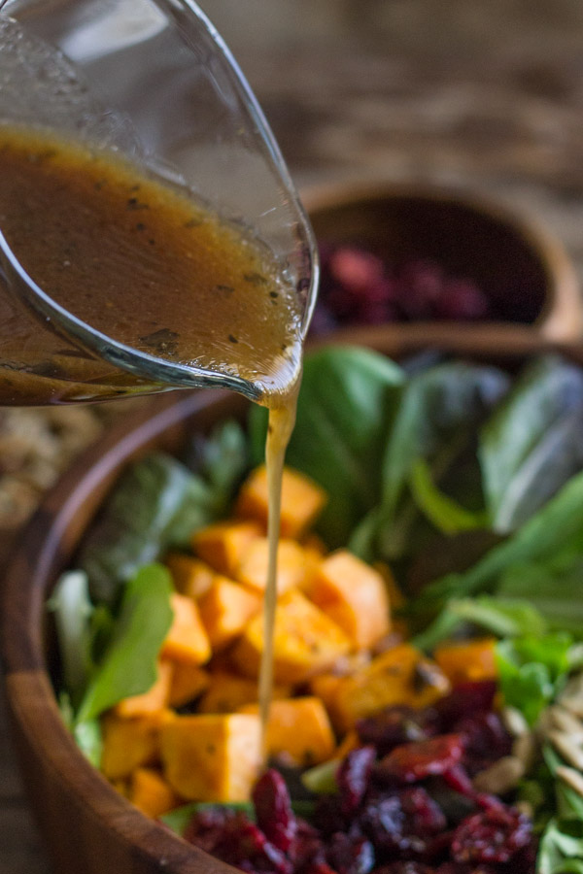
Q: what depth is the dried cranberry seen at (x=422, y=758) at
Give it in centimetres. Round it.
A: The depth is 28 centimetres.
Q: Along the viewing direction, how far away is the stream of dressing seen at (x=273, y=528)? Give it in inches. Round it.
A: 11 inches, roughly.
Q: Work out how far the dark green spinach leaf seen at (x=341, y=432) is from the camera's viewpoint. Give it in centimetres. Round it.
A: The dark green spinach leaf seen at (x=341, y=432) sits about 36 centimetres away.
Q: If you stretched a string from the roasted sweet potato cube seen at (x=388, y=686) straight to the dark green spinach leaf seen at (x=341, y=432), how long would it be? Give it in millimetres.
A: Somewhere around 71 millimetres.
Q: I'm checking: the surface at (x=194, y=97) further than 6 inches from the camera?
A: Yes.
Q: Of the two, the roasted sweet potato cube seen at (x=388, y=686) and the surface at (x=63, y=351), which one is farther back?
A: It's the roasted sweet potato cube seen at (x=388, y=686).
